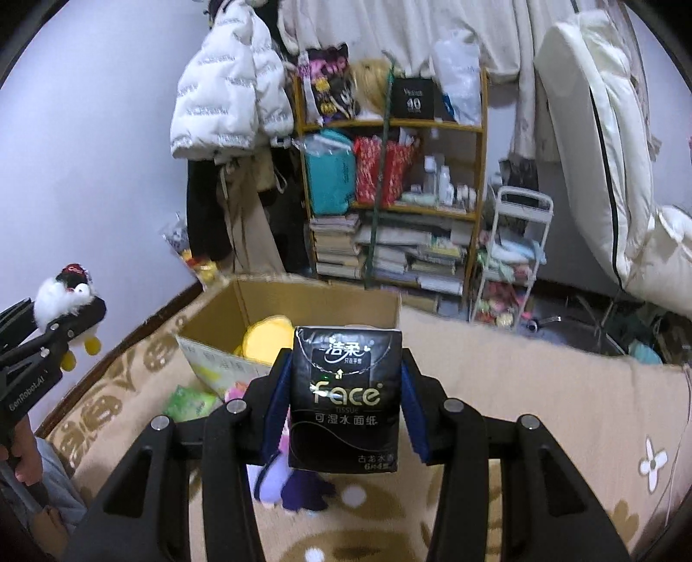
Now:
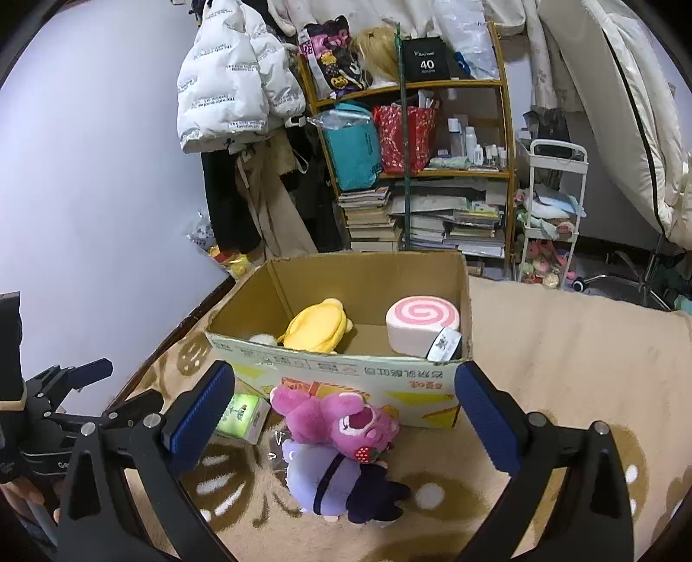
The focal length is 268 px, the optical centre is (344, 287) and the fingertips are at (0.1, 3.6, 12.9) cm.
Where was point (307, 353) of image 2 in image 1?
[258, 363]
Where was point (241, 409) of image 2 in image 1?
[199, 405]
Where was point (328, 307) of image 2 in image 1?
[282, 327]
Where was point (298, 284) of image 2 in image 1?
[259, 303]
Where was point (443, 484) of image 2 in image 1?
[365, 488]
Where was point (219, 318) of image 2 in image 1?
[189, 326]
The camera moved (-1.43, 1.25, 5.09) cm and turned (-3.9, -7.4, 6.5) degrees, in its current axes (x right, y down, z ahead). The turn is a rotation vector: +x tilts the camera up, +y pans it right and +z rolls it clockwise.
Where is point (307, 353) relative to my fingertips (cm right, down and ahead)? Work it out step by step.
Same point in image 1: (258, 363)
Lens distortion: small
With the camera's turn undone = (258, 363) rotated by (3.9, 7.4, -6.5) degrees = (304, 349)
Disparity in y = 349 - 353 = -4 px, too small to triangulate
Depth ≈ 19.3 cm
Right of the camera ≈ -2.8 cm
Down from the camera ≈ 4.9 cm
Offset = (right, down, depth) - fingertips = (-2.8, 4.9, 19.3) - (0.1, 3.6, 12.9) = (-2.9, 1.3, 6.4) cm
Would closing now pinch that exact spot? no
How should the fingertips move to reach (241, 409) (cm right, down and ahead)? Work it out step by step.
Same point in image 1: (199, 405)
Lens distortion: too large to triangulate
Depth ≈ 25.1 cm
Right of the camera ≈ -11.2 cm
Down from the camera ≈ 13.2 cm
Offset = (right, down, depth) - fingertips = (-11.2, 13.2, 25.1) - (0.1, 3.6, 12.9) = (-11.3, 9.6, 12.2) cm
Would closing now pinch that exact spot? no
